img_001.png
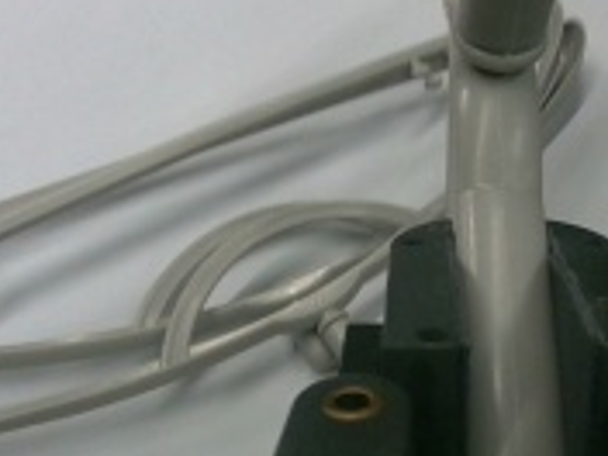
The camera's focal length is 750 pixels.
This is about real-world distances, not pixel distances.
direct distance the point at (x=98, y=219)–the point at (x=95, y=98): 85 mm
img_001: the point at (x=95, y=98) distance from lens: 413 mm
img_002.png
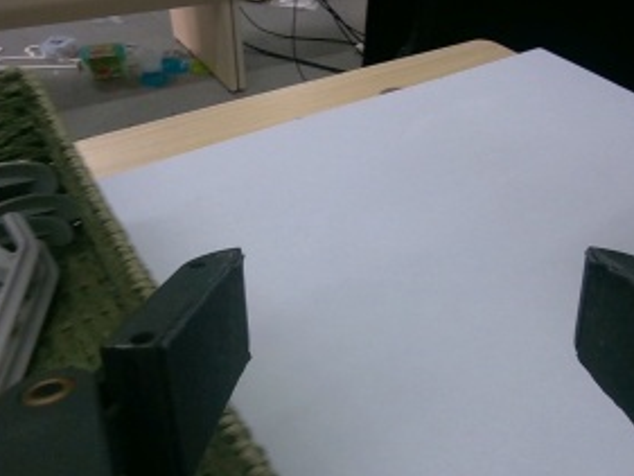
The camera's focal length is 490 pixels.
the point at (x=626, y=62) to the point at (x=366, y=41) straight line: 797 mm
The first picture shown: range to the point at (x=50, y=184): 372 mm
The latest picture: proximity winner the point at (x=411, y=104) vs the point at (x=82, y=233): the point at (x=82, y=233)
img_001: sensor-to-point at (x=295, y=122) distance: 394 mm
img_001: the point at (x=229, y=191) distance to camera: 365 mm
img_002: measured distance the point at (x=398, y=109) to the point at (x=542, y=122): 158 mm
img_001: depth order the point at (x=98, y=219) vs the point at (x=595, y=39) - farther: the point at (x=595, y=39)
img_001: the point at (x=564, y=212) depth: 343 mm
